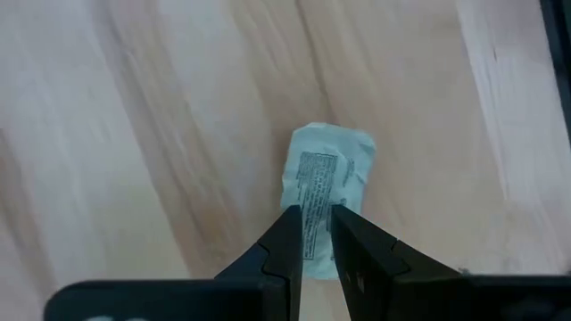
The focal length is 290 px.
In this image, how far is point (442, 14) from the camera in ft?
0.387

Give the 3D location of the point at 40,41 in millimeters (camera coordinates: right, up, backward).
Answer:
(-78, 39, -90)

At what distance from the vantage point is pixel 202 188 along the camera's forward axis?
10.2cm

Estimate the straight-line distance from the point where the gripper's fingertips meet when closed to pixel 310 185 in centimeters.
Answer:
1.2

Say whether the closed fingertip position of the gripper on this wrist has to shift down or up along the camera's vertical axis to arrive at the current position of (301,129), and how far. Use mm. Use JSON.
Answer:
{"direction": "up", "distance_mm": 31}

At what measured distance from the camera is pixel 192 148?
100 millimetres

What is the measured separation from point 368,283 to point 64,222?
0.314 feet

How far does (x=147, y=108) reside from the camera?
0.097 metres

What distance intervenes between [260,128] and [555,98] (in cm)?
13.6

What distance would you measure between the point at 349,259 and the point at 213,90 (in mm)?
71

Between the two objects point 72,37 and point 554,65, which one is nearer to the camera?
point 72,37

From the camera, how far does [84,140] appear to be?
3.68 inches

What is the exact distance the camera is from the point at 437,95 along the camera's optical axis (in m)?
0.119

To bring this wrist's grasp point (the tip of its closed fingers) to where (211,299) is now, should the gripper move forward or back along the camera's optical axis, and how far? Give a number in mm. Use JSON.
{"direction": "back", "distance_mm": 74}

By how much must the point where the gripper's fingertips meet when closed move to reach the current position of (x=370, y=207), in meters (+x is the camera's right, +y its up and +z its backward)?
(0.023, 0.002, -0.005)

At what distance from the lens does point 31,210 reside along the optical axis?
0.091 meters

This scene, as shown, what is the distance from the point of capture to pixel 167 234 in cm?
10.0

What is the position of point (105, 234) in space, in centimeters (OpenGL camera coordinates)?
(-6.1, -2.4, -9.6)

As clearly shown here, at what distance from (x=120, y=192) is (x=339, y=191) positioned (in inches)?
2.98

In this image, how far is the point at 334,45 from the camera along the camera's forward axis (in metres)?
0.109

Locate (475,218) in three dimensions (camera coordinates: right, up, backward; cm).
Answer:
(8.2, -2.4, -12.5)

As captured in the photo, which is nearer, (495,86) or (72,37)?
(72,37)

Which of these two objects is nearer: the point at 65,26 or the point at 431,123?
the point at 65,26

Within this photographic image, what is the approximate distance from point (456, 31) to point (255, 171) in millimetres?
102

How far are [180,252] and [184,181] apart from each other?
0.083 feet
